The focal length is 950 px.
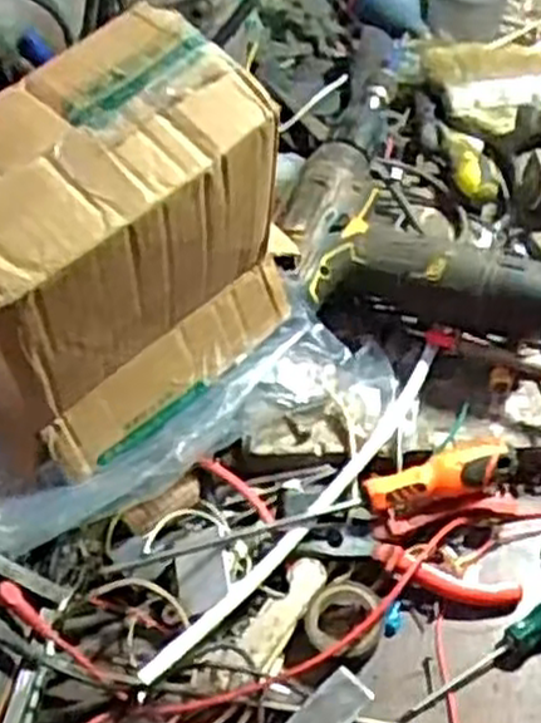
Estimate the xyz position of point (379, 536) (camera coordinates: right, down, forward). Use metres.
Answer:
(0.063, 0.101, 0.542)

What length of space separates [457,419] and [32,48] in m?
0.40

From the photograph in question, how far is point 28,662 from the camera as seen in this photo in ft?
1.57

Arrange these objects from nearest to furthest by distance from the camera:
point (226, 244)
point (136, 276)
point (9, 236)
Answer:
point (9, 236), point (136, 276), point (226, 244)

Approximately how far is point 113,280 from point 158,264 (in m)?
0.03

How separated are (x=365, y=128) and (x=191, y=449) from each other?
11.17 inches

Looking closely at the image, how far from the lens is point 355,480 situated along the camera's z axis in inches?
22.14

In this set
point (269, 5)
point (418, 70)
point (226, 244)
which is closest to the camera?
point (226, 244)

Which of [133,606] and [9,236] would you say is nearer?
[9,236]

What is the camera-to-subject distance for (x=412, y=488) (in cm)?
54.1

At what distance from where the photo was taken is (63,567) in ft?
1.85

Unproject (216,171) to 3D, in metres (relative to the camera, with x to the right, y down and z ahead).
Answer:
(-0.025, -0.087, 0.451)

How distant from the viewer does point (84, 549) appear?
578mm

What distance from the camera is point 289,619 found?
52.3 cm

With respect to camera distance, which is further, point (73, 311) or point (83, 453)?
point (83, 453)

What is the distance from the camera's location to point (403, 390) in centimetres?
59.3

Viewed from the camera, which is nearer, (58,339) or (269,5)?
(58,339)

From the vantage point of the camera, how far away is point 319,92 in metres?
0.83

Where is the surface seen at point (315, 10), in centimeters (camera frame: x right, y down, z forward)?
(4.3, -32.9, 93.6)

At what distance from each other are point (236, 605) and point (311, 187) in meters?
0.28

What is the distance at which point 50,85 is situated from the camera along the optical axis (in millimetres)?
465

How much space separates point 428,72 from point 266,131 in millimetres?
398

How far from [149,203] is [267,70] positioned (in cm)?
53.0
